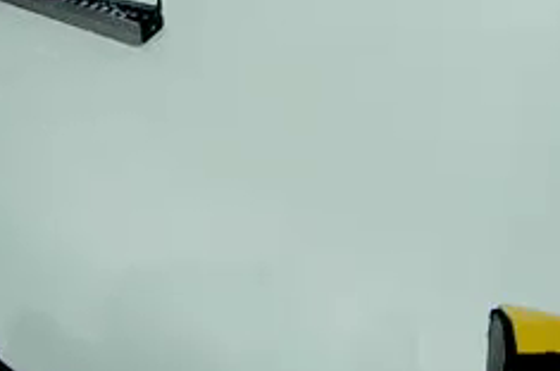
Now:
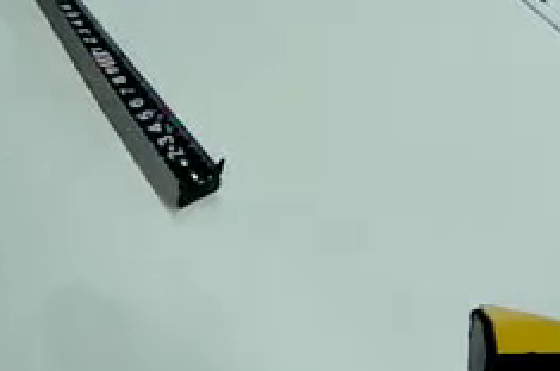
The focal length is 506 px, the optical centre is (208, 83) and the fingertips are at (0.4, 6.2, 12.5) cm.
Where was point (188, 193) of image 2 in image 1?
[147, 29]
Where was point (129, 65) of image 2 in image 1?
out of view
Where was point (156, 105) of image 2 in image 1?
out of view
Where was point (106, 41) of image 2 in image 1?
out of view
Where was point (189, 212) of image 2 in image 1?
[150, 42]
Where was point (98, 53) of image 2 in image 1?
out of view
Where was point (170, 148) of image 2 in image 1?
[120, 14]
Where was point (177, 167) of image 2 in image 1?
[133, 18]
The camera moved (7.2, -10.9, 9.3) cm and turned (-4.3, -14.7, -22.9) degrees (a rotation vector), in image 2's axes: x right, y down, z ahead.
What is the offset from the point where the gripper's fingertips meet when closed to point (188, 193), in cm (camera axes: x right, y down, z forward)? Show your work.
In image 1: (147, 29)
Lens distortion: small
Without the rotation = (147, 29) rotated by (4.3, 14.7, 22.9) degrees = (308, -3)
Parallax in y = -3 - 193 = -196 px
Pixels from centre = -3 - 83 = -86 px
Depth = (focal length * move down - pixels from centre * move ahead) / parallax = (506 * (-10.9) - (-86) * 9.3) / (-196) = (-5515.4 - (-799.8)) / (-196) = -4715.6 / (-196) = 24.1 cm
Right of the camera: about -1.0 cm
Down from the camera: about 5.4 cm
Offset = (right, down, depth) - fingertips = (-1.0, 5.4, 24.1) - (0.4, 6.2, 12.5) = (-1.4, -0.8, 11.6) cm
Between the fingers? no
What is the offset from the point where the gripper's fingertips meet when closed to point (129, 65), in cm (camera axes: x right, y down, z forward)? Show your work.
In image 1: out of view, so can't triangulate
Depth: about 28.8 cm
Right of the camera = (x - centre x) * depth / focal length = (129 - 208) * 28.8 / 506 = -4.5 cm
Down from the camera = (y - centre y) * depth / focal length = (65 - 83) * 28.8 / 506 = -1.0 cm
Offset = (right, down, depth) - fingertips = (-4.5, -1.0, 28.8) - (0.4, 6.2, 12.5) = (-4.9, -7.2, 16.3) cm
Between the fingers? no
